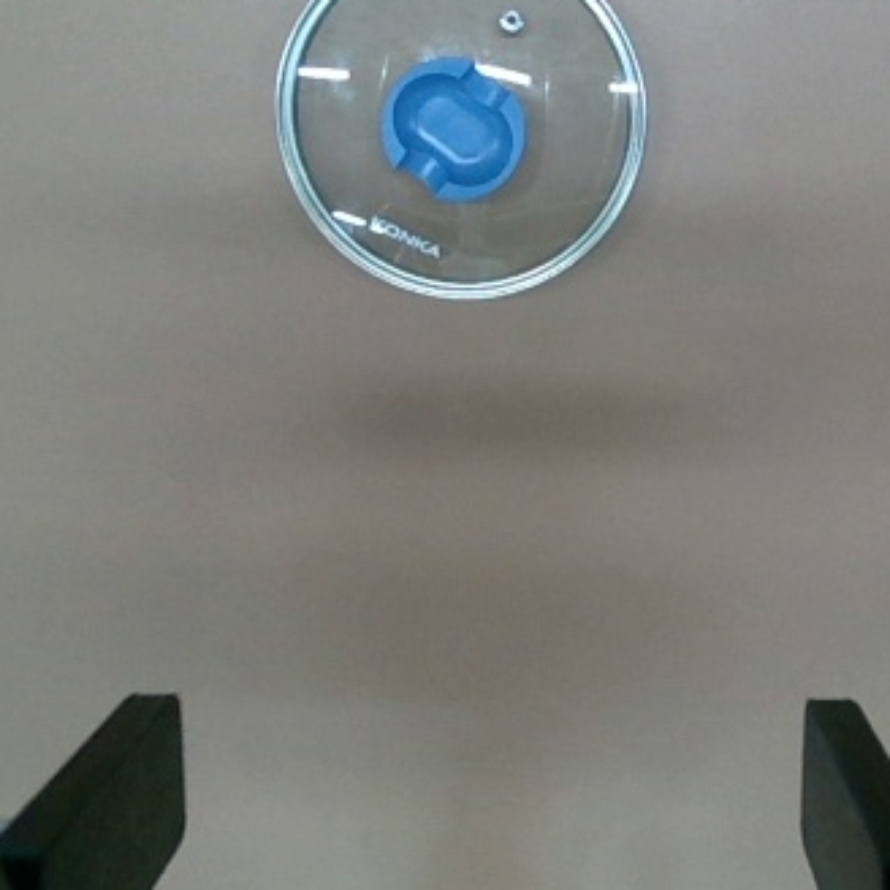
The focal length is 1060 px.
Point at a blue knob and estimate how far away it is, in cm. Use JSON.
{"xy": [451, 120], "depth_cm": 45.1}
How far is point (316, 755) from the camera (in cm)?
58.9
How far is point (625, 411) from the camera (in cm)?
53.7
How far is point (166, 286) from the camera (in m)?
0.513
